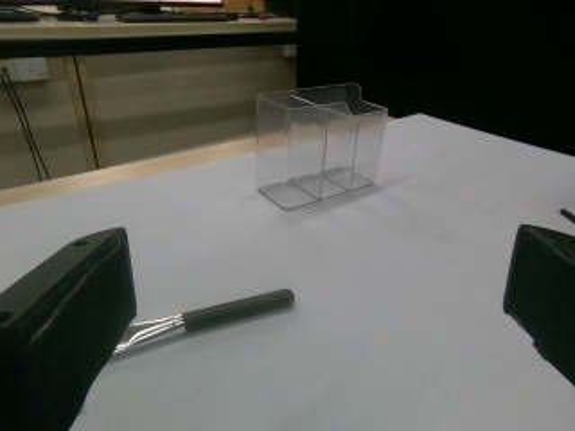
the organiser width (real): 13 centimetres
camera depth of the silver ferrule: 24 centimetres
